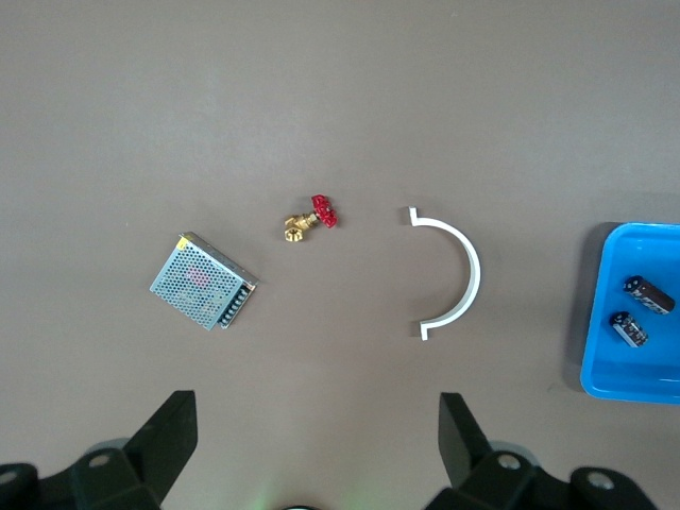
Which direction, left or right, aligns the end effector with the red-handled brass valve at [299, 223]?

left

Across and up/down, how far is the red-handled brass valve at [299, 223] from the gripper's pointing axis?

5.4 cm to the left; 7.6 cm up

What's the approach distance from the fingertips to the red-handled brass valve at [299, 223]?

43.1 cm

